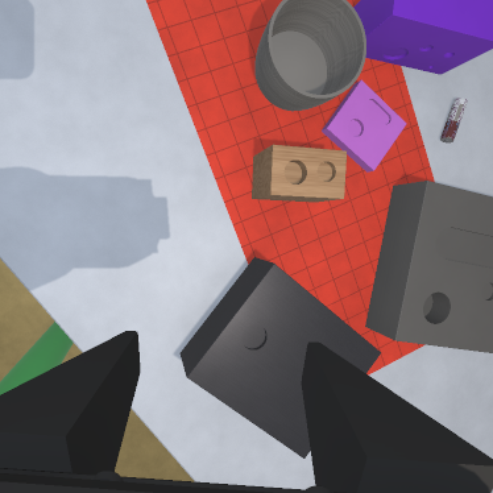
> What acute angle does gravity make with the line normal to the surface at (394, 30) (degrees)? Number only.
90
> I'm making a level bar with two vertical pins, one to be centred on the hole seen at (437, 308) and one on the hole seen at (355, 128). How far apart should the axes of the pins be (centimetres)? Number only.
21.1
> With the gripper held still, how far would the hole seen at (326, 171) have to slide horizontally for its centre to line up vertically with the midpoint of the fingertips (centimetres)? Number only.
17.3
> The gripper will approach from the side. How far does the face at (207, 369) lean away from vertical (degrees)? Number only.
90
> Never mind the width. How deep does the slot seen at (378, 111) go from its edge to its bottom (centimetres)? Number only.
0.3
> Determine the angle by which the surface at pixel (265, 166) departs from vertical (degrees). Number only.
1
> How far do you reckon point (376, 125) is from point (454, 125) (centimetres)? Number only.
10.3
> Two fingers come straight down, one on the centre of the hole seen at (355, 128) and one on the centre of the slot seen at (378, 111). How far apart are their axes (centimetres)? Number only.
3.4
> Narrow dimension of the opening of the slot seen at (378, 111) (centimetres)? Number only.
1.3
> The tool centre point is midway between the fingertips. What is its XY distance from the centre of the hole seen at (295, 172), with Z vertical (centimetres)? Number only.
14.7
